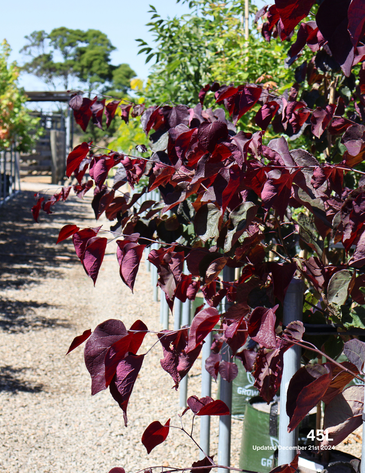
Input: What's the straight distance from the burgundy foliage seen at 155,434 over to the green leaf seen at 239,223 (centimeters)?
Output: 35.3 centimeters
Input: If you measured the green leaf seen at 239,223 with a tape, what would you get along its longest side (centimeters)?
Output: 9.1 centimeters
